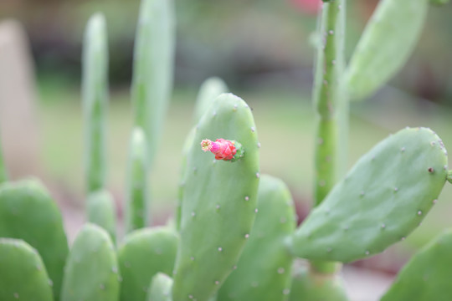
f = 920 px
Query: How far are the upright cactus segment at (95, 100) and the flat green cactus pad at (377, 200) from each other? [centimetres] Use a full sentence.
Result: The Euclidean distance from the upright cactus segment at (95, 100) to the flat green cactus pad at (377, 200) measures 44.1 centimetres.
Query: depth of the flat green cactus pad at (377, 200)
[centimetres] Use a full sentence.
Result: The flat green cactus pad at (377, 200) lies at roughly 91.9 centimetres from the camera.
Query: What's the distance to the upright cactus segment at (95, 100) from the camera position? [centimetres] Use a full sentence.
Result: From the viewpoint of this photo, the upright cactus segment at (95, 100) is 120.1 centimetres away.
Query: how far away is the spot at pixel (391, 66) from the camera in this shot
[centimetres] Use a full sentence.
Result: The spot at pixel (391, 66) has a depth from the camera of 111.3 centimetres.
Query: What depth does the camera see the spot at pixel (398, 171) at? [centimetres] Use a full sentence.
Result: Judging by eye, the spot at pixel (398, 171) is 89.9 centimetres from the camera.
